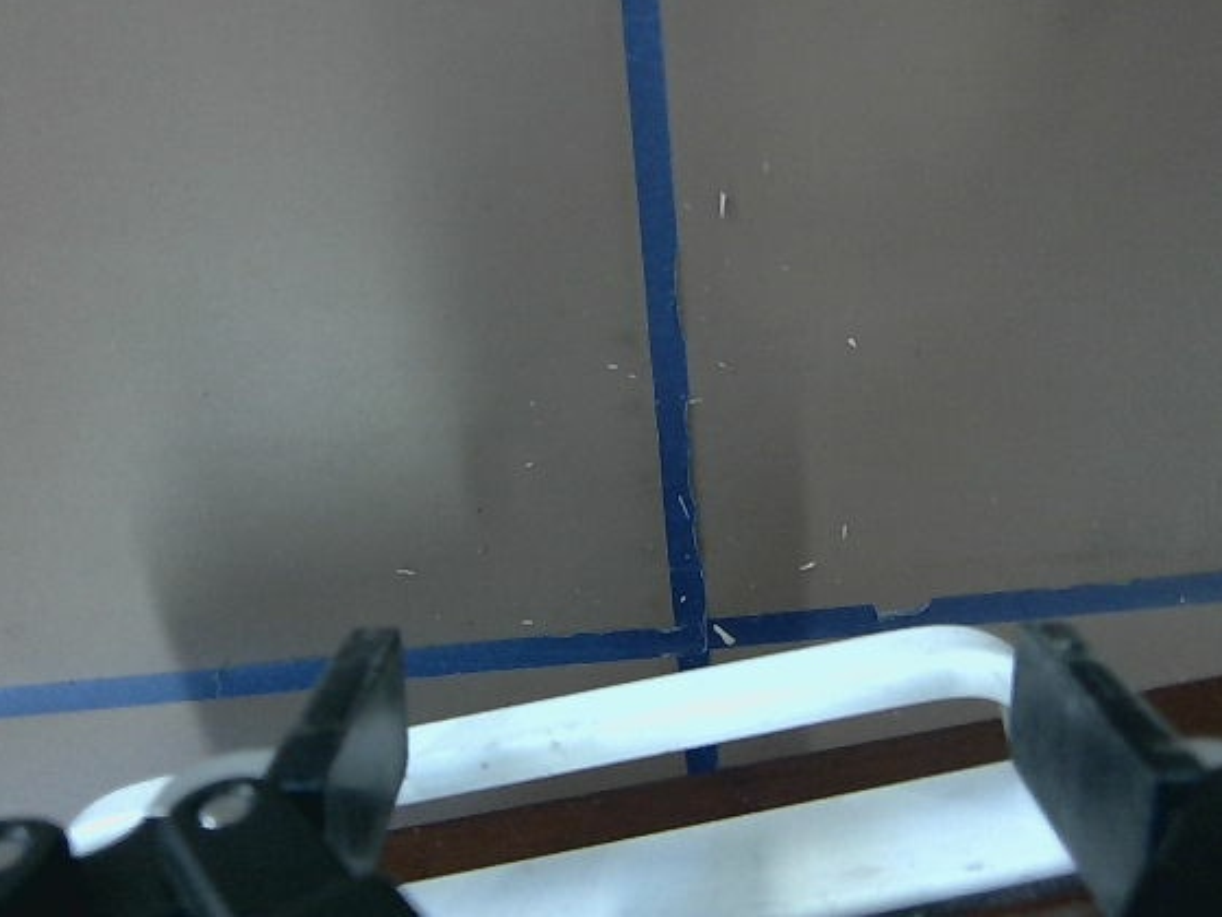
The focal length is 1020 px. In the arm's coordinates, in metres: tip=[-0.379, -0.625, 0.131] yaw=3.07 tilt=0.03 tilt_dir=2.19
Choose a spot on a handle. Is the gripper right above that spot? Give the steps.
Handle: at (640, 721)
Going straight down, the gripper lands at: (677, 422)
Offset right in the image ≈ -0.011 m
Offset up in the image ≈ -0.020 m
Image right, in the arm's axes = (cos(yaw), sin(yaw)) = (cos(3.07), sin(3.07)) = (-0.997, 0.072)
Image up, in the arm's axes = (-sin(yaw), cos(yaw)) = (-0.072, -0.997)
Move = offset right · image right + offset up · image up = -0.011 · (-0.997, 0.072) + (-0.020) · (-0.072, -0.997) = (0.012, 0.019) m
New position = tip + move = (-0.379, -0.625) + (0.012, 0.019) = (-0.367, -0.606) m
Length of the move = √(0.012² + 0.019²) = 0.022 m
Lined up (within 0.02 m)? 0.022 ≥ 0.02, so no
